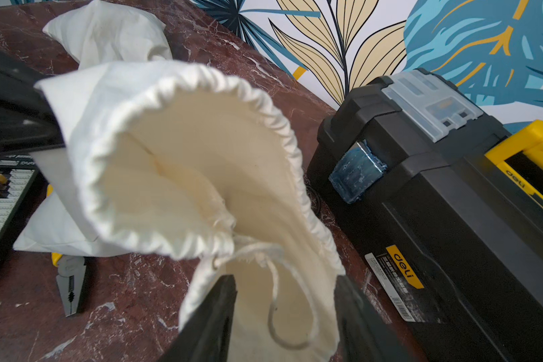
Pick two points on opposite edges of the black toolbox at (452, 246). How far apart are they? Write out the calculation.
Physical span ~ 18.5 cm
Edges: (388, 294), (525, 193)
Span in pixels = sqrt((525 - 388)**2 + (294 - 193)**2) = 170 px
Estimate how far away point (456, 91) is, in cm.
31.8
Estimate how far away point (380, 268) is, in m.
0.30
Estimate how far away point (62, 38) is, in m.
0.37
